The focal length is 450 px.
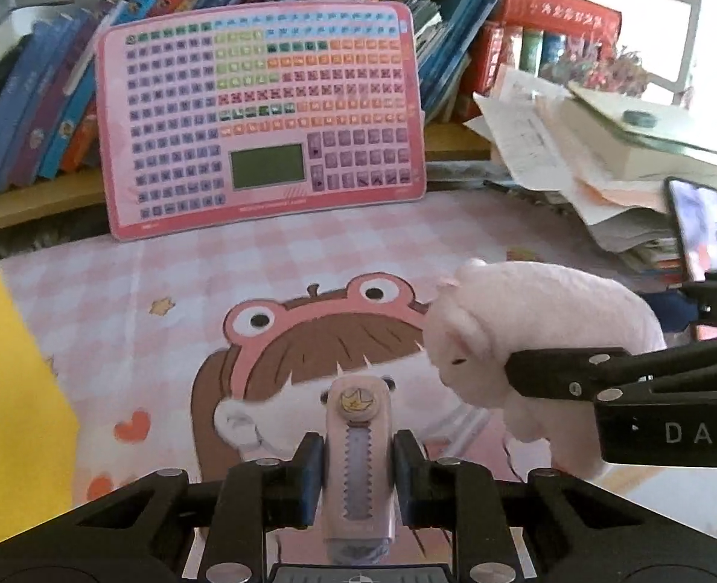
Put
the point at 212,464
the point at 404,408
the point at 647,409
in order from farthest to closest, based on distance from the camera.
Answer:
the point at 404,408, the point at 212,464, the point at 647,409

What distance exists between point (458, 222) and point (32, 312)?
397 mm

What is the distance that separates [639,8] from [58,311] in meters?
0.853

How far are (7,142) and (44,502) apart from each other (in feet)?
1.415

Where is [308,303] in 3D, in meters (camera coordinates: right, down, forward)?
(-0.036, 0.009, 0.324)

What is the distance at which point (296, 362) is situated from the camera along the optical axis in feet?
0.914

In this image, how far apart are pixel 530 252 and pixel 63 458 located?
39.5 cm

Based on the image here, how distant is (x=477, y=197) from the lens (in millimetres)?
475

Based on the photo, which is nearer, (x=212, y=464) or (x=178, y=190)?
(x=212, y=464)

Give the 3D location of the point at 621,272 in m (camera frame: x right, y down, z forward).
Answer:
(0.250, -0.023, 0.380)

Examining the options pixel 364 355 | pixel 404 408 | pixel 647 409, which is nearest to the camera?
pixel 647 409

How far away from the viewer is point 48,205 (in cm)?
38.8

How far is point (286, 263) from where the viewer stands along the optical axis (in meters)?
0.364

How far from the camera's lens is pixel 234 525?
0.230 feet

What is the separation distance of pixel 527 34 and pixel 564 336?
0.566m

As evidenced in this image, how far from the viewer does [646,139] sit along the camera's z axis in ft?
1.104

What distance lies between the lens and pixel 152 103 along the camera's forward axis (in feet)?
1.191

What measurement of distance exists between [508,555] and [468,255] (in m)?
0.338

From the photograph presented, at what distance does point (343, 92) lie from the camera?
409mm

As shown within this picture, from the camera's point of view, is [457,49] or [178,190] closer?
[178,190]

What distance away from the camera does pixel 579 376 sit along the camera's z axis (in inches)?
5.04

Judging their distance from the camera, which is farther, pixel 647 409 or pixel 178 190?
pixel 178 190

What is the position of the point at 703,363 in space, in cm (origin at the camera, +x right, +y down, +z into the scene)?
(9.6, 1.8, 9.8)
